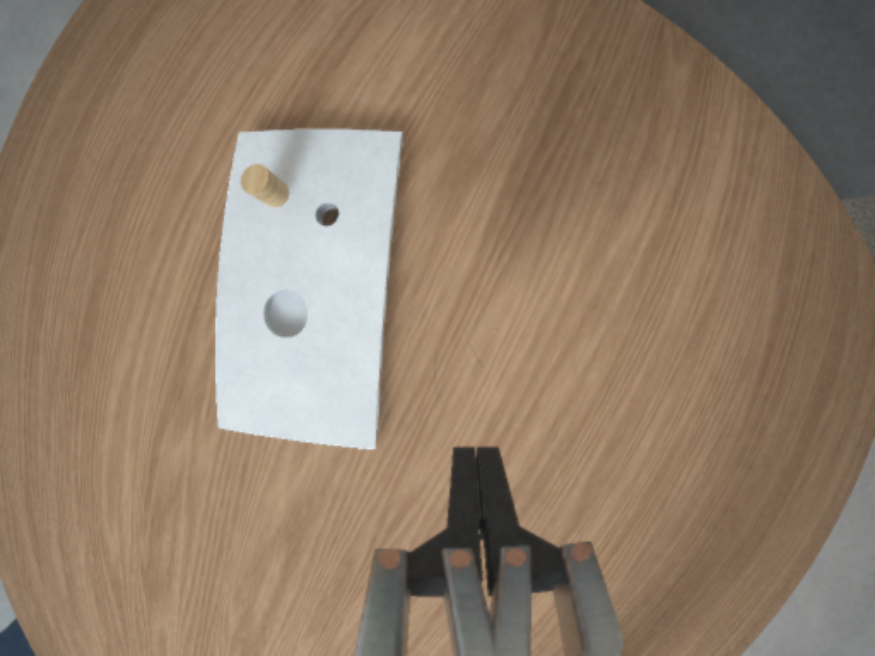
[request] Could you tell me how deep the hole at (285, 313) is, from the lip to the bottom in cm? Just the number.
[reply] 0.7
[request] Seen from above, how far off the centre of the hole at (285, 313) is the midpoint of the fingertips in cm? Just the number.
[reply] 8.5
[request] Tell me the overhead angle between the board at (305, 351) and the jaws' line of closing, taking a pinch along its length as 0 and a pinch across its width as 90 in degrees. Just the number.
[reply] 85
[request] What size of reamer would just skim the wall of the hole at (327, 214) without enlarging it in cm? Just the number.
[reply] 1.0
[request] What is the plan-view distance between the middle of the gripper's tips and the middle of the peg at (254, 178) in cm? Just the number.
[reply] 12.3
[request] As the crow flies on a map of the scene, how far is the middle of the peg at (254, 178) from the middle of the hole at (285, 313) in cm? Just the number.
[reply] 5.3
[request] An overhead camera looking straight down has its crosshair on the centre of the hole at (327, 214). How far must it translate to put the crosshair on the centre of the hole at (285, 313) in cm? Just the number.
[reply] 4.6
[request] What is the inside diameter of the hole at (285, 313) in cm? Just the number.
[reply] 2.1
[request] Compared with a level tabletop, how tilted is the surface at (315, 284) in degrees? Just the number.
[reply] 0
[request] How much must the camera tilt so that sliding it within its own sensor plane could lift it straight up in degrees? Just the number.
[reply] 84
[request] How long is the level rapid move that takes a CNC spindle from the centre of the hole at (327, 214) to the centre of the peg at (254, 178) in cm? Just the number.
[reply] 2.6
